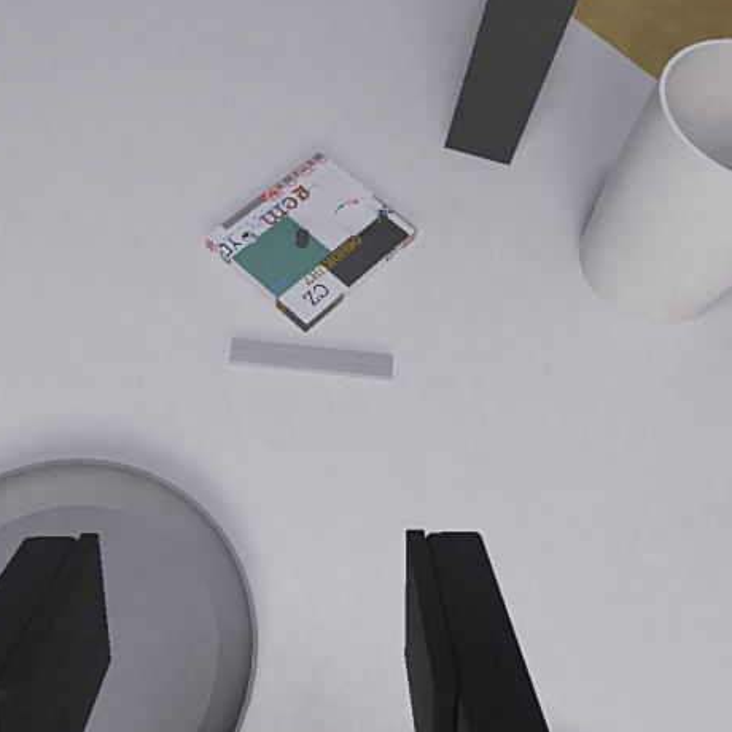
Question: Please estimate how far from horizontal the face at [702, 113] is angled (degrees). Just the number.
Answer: 88

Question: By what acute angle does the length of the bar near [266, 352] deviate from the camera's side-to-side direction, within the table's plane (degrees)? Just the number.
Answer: 3

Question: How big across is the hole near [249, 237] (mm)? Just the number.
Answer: 7

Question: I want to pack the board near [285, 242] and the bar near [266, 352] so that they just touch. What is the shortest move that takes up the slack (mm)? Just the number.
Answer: 9

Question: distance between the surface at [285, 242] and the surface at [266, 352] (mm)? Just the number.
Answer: 57

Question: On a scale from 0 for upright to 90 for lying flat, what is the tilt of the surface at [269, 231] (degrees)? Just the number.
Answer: 90

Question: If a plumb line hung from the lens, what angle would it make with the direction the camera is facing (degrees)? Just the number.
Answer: 29

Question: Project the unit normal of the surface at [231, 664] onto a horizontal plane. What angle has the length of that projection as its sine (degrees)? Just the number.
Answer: 30

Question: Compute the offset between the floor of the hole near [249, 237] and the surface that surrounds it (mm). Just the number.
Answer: 4

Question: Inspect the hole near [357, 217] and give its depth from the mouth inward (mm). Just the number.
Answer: 3

